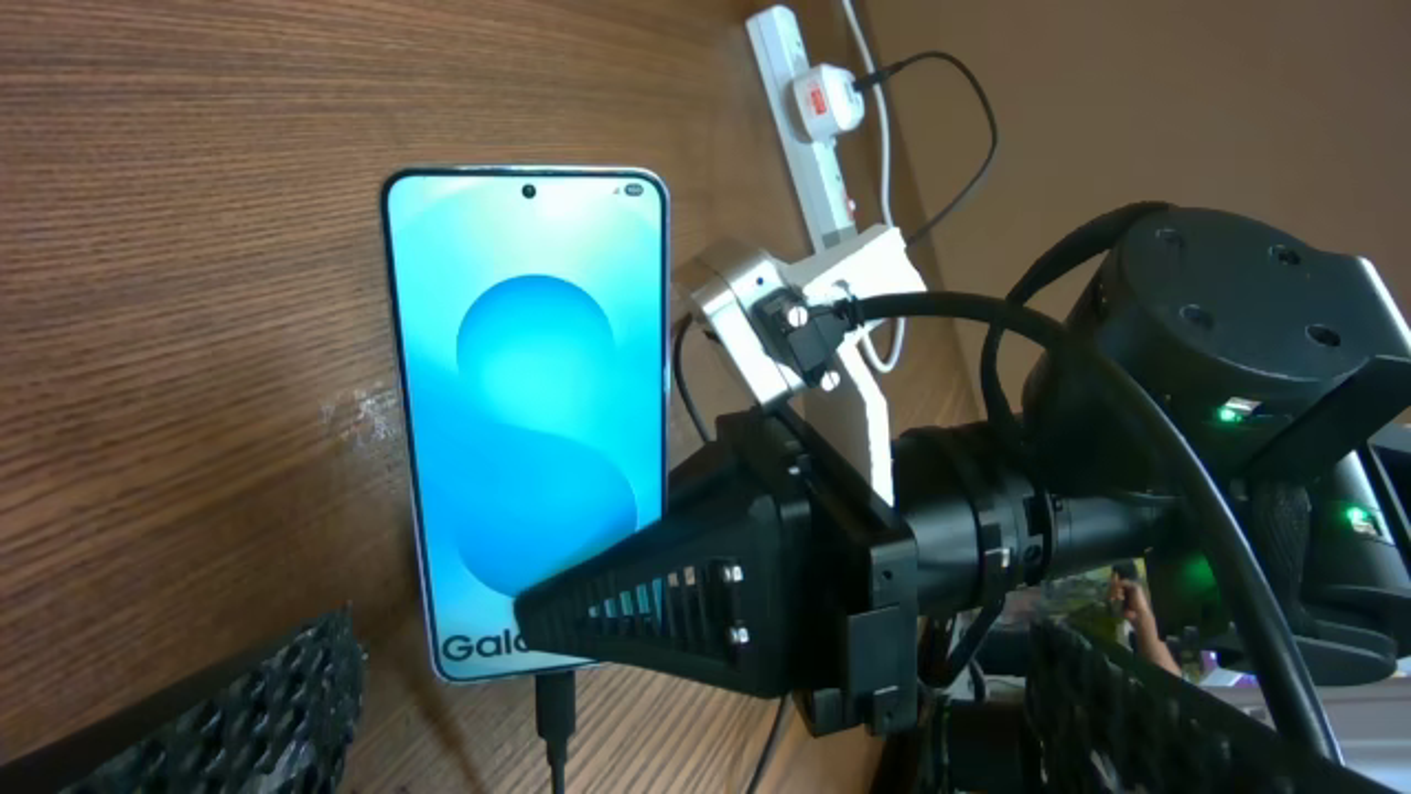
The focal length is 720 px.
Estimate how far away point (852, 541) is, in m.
0.181
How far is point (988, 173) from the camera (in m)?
0.822
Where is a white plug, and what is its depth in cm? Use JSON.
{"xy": [825, 95], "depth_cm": 51.4}
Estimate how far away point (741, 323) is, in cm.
17.7
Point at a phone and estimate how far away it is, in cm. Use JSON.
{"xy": [525, 245], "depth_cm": 16.0}
